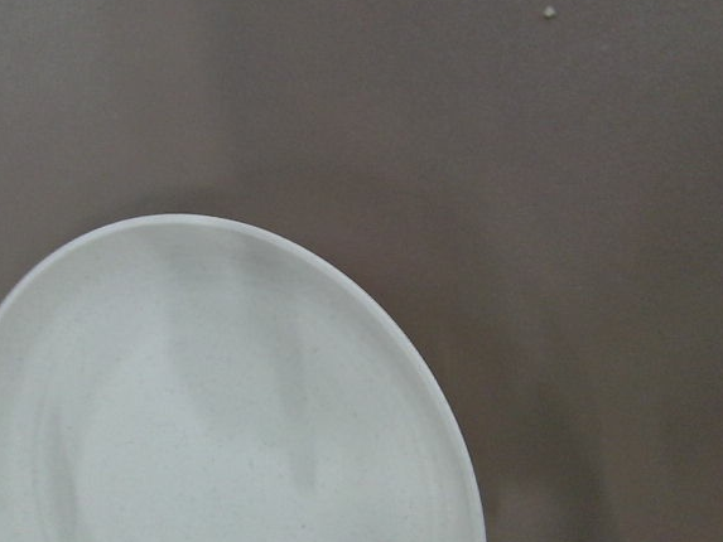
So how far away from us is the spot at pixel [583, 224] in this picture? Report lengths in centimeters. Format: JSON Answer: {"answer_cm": 16.7}
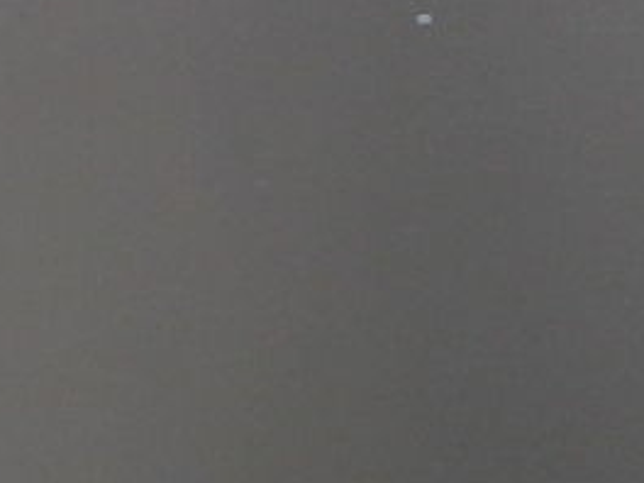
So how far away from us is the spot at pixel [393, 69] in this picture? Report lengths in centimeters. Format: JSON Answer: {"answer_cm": 36.3}
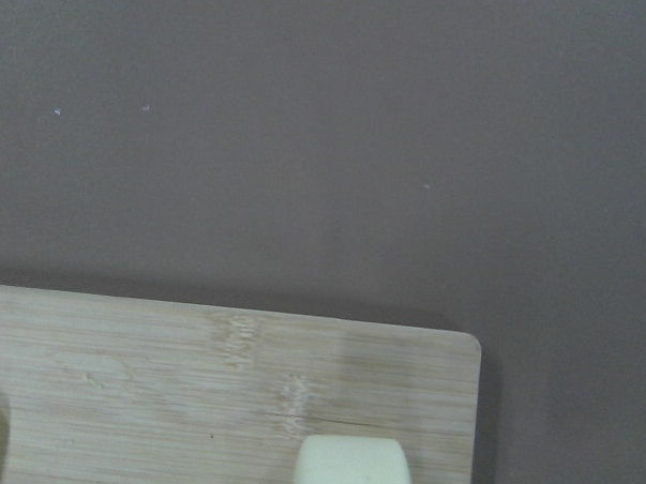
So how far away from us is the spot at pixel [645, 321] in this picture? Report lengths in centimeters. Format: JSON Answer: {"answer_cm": 19.1}
